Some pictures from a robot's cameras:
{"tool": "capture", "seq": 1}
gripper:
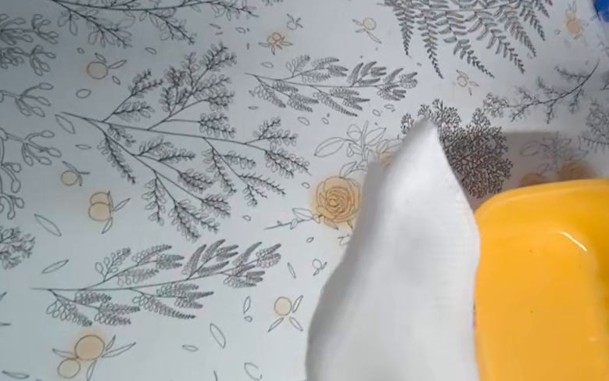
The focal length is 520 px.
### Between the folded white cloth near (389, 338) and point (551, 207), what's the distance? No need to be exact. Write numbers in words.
Twenty-six centimetres.

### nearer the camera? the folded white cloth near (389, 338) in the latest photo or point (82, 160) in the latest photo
The folded white cloth near (389, 338) in the latest photo.

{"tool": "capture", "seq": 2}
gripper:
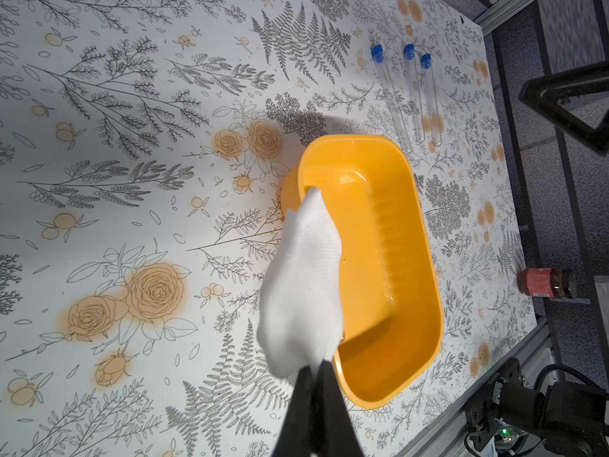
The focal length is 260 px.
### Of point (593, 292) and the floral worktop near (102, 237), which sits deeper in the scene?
Point (593, 292).

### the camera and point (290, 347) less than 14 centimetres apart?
Yes.

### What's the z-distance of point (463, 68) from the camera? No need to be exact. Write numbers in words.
Fifty-five centimetres.

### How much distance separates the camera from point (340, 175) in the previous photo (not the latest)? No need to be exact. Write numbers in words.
Thirty-two centimetres.

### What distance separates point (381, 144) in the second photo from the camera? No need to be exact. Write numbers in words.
Twenty-nine centimetres.

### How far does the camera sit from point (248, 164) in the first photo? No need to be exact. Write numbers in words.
Thirty-one centimetres.

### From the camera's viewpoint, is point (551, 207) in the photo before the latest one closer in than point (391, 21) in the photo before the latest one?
Yes.

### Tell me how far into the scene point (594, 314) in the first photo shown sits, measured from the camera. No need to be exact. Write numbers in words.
Thirty-three centimetres.

